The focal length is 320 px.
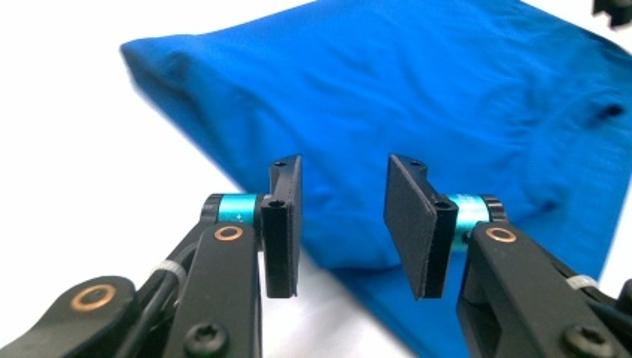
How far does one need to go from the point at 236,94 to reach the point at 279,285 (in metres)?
0.125

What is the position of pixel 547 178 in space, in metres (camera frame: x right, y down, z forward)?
(0.141, -0.001, 0.196)

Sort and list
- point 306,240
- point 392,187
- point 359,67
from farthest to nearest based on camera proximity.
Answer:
point 359,67 > point 306,240 > point 392,187

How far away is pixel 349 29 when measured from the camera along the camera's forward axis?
0.241 metres

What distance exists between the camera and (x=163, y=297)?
6.2 centimetres

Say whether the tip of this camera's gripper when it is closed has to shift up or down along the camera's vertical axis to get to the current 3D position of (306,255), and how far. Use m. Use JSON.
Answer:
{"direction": "down", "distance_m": 0.025}

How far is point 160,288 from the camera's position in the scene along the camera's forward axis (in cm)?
6.3

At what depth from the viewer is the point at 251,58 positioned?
0.205 m

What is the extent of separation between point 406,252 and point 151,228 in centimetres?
10.0

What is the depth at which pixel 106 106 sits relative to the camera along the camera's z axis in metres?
0.164

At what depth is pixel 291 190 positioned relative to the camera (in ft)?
0.289

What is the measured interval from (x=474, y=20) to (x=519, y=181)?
176 mm

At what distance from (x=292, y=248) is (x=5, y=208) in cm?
12.0

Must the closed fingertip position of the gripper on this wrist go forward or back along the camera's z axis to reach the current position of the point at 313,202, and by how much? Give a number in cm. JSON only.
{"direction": "forward", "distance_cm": 5.0}

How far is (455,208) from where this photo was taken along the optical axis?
0.078 meters

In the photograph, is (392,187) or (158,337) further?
(392,187)

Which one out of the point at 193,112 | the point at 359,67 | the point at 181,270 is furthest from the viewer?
the point at 359,67

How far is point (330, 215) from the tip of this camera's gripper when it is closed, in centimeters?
4.7

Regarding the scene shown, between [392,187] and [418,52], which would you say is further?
[418,52]

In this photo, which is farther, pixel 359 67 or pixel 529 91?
pixel 529 91

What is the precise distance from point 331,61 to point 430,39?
0.314 feet

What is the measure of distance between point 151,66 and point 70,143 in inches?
2.43

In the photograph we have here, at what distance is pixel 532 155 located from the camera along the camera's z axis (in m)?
0.208

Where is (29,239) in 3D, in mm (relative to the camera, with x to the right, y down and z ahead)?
(-107, 22, 120)

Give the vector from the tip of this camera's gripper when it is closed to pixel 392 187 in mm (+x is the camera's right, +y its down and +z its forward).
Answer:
(18, -5, 2)

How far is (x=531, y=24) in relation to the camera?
0.308 m

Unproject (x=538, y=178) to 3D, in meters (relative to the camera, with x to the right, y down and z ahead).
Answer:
(0.135, -0.001, 0.195)
